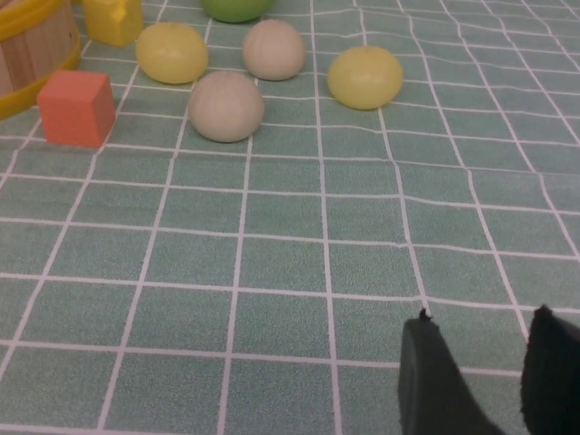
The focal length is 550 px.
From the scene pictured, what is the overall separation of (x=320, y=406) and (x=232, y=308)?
6.4 cm

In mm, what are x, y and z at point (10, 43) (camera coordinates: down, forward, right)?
(-113, 353, -182)

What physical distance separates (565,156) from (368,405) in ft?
0.837

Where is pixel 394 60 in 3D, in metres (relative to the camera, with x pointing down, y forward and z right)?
(-0.116, 0.414, 0.078)

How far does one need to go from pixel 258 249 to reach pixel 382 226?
0.075m

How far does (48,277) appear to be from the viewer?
272 mm

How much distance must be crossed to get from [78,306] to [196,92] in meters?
0.172

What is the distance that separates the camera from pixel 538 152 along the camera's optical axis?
0.395 metres

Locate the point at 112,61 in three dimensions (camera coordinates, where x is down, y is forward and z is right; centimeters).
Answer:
(-12.8, 44.6, -14.5)

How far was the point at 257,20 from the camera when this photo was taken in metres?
0.527

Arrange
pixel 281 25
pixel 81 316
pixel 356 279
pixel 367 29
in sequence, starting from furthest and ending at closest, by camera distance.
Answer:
pixel 367 29, pixel 281 25, pixel 356 279, pixel 81 316

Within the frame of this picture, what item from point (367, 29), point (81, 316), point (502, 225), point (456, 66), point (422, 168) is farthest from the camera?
point (367, 29)

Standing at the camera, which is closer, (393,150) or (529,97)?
(393,150)

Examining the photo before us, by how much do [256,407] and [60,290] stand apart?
0.115m

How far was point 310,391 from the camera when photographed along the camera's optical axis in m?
0.238

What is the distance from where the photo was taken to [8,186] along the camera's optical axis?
0.321m

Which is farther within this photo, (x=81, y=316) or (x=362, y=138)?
(x=362, y=138)

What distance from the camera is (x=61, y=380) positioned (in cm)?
23.1

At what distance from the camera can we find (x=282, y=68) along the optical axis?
1.407 feet

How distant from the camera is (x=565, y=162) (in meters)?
0.388

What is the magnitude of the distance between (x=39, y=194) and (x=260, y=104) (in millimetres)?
152

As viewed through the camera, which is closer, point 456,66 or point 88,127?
point 88,127

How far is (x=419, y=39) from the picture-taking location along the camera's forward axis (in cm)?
52.2
